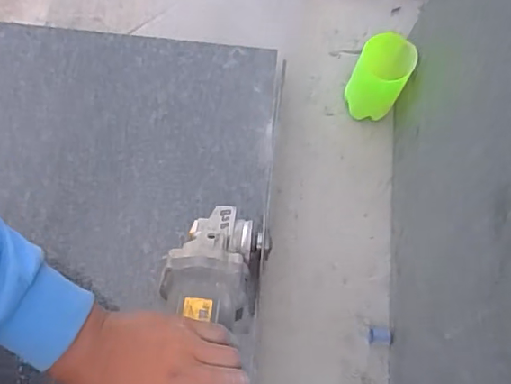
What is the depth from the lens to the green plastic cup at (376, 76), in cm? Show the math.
Edges: (400, 34), (356, 121)
Real size parallel to the image plane: about 10.5 cm
Size in pixels = sqrt((400 - 356)^2 + (121 - 34)^2) = 97 px
Focal length: about 530 px
Depth = focal length * real size / size in pixels = 530 * 10.5 / 97 = 57.4 cm
